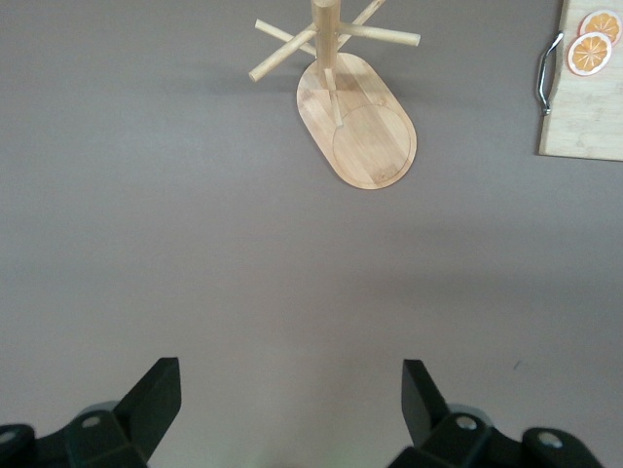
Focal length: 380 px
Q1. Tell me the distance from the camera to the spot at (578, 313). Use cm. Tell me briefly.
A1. It's roughly 62.8 cm from the lens.

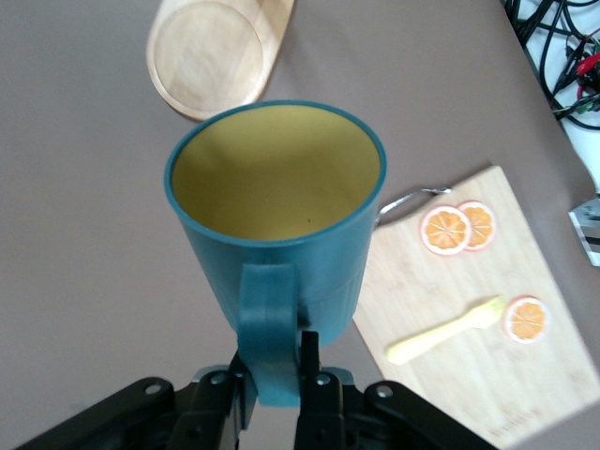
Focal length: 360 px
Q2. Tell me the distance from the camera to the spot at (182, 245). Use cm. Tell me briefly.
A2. It's roughly 43.4 cm from the lens.

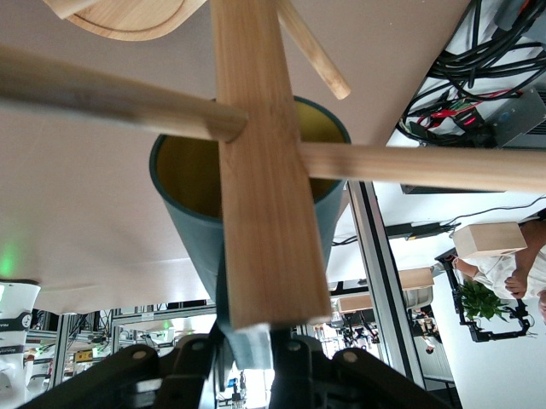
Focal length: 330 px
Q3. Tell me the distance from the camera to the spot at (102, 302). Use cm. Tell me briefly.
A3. It's roughly 148.5 cm from the lens.

